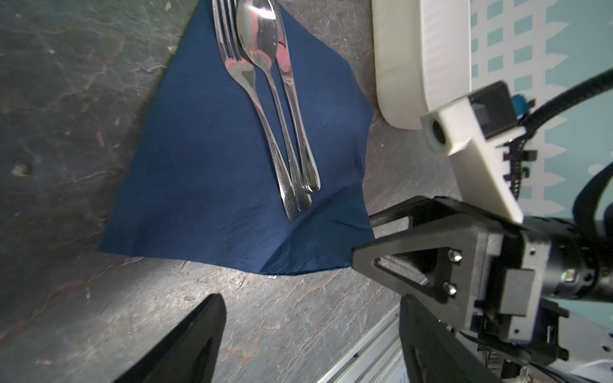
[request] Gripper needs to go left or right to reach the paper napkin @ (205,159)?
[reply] left
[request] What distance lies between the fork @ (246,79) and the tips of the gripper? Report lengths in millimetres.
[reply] 153
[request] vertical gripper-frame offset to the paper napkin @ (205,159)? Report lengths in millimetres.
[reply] 38 up
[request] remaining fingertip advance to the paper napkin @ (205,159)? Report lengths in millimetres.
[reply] 76
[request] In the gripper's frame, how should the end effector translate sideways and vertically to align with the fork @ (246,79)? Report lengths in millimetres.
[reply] 46 left, then 82 up
